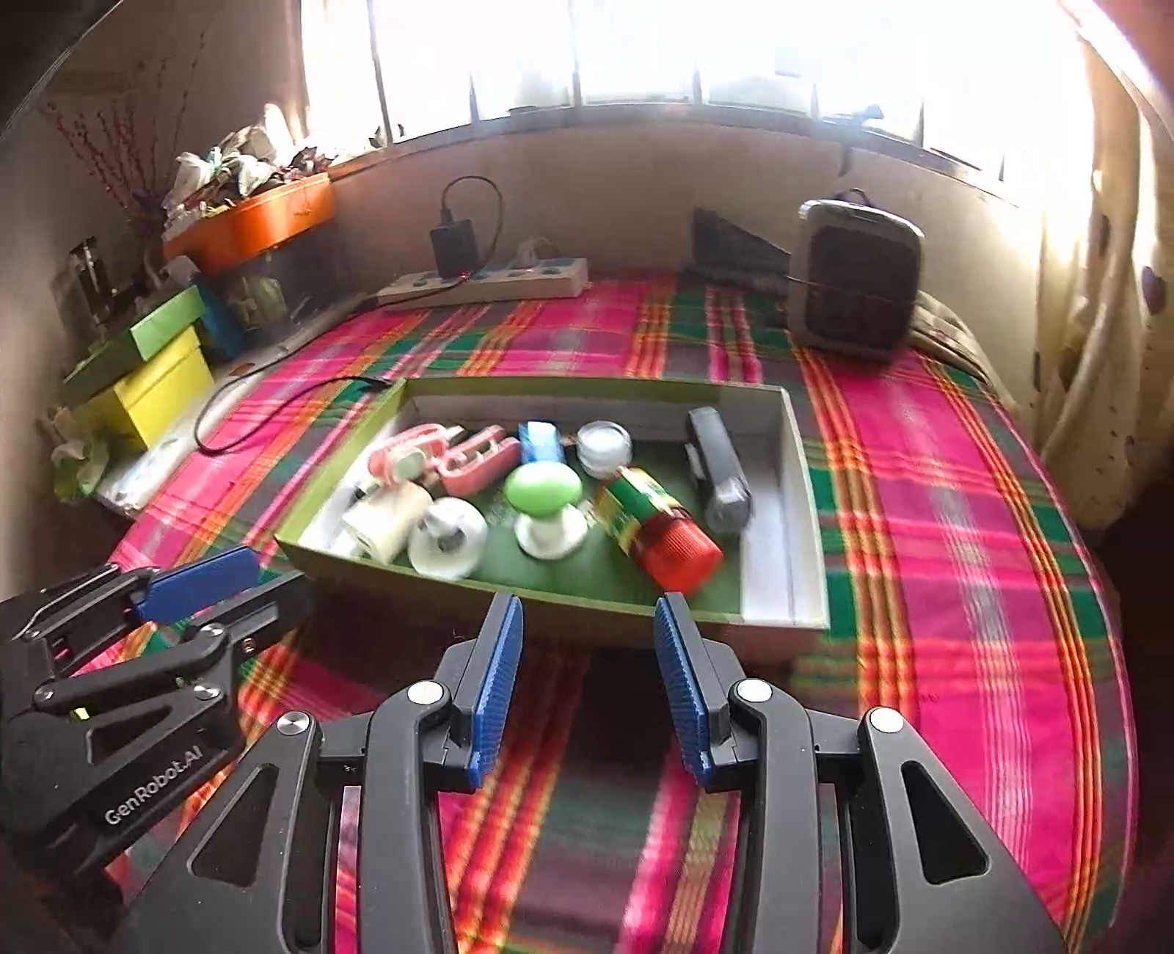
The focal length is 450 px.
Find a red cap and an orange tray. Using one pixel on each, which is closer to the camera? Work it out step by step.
Red cap: at (682, 558), depth ≈ 17.0 cm
Orange tray: at (234, 236), depth ≈ 37.1 cm
Compare the depths: 17.0 < 37.1
Closer to the camera: red cap
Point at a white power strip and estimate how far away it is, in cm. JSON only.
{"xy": [552, 276], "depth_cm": 44.2}
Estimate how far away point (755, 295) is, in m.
0.44
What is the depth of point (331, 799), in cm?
5.8
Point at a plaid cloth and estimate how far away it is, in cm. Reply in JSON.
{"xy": [907, 461], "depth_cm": 23.7}
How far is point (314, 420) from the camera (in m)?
0.33
